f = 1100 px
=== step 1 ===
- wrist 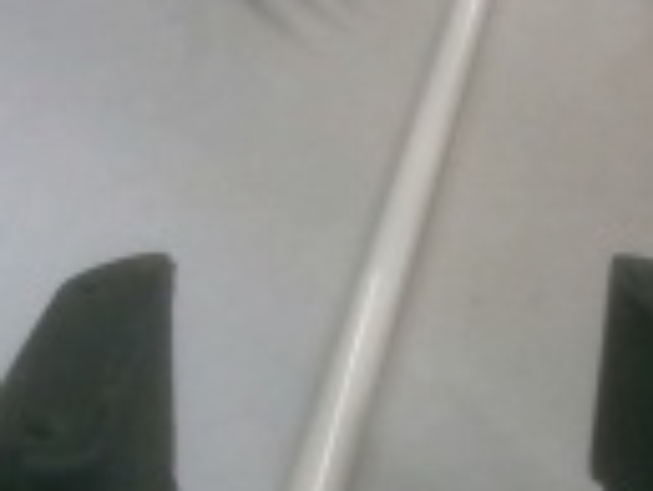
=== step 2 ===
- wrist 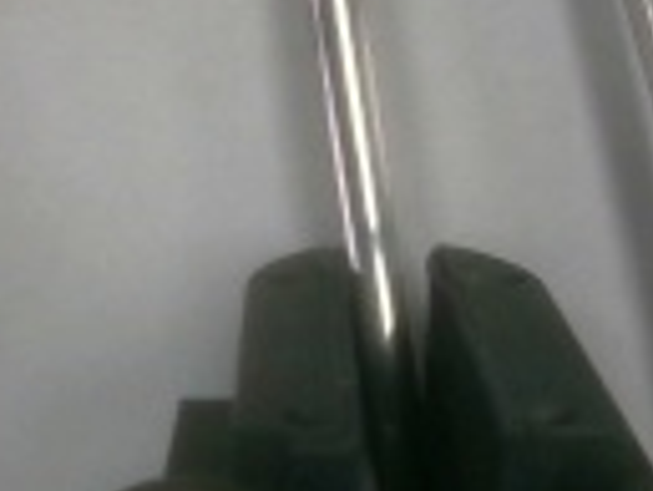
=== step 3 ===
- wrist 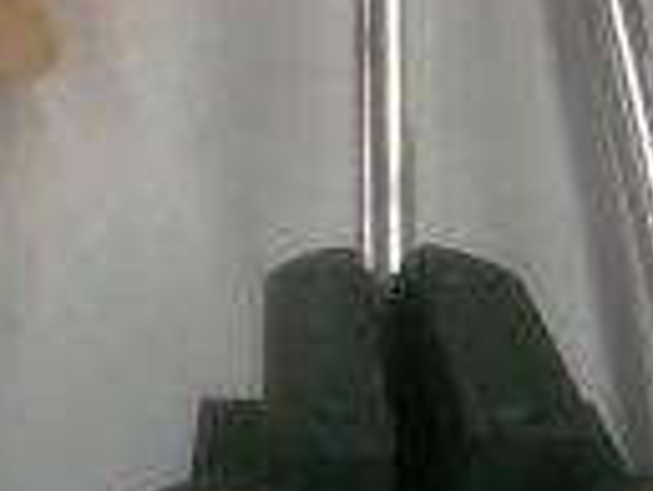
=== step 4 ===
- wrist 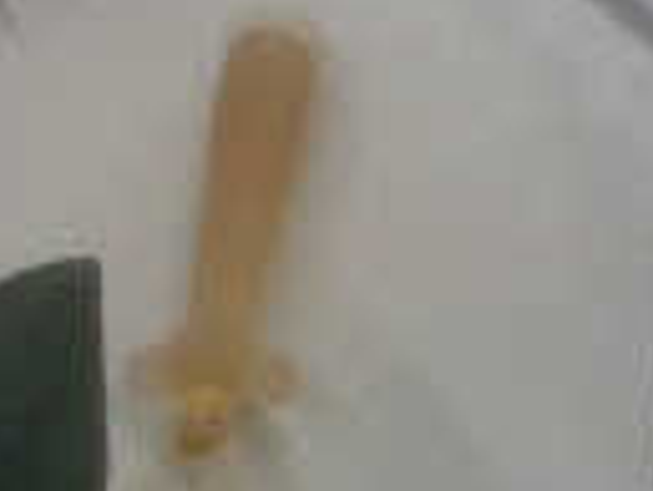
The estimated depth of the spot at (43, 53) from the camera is 23 cm.
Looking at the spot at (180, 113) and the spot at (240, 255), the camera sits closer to the spot at (240, 255).
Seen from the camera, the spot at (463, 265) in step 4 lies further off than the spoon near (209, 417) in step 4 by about 3 cm.
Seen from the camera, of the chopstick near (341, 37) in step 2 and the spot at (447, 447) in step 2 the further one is the chopstick near (341, 37) in step 2.
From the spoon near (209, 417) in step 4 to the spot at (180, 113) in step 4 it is 7 cm.
